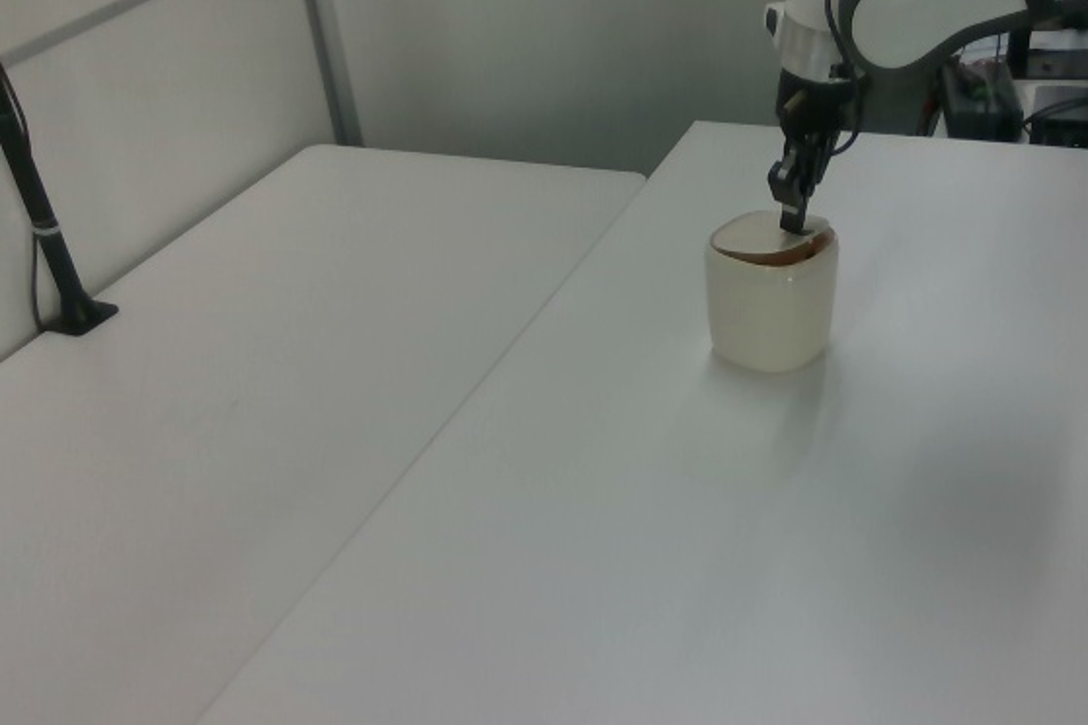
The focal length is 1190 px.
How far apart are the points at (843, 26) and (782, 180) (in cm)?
19.9
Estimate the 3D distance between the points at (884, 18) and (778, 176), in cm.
23.4
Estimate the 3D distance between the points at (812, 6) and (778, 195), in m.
0.197
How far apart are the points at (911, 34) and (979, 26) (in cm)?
5.2
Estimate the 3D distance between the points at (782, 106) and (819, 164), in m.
0.086
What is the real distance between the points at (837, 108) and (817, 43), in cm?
7.2
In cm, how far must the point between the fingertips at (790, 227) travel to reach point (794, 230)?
1.1
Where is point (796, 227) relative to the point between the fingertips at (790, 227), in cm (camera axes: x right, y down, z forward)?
0.4, 0.2, -1.3
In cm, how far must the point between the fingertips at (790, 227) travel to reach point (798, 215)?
2.4
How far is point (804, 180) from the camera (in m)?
1.194
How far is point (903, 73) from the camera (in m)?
0.970
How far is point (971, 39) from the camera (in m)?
0.935
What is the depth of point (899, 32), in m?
0.941
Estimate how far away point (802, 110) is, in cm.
112.6
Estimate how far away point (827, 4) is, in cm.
105.1
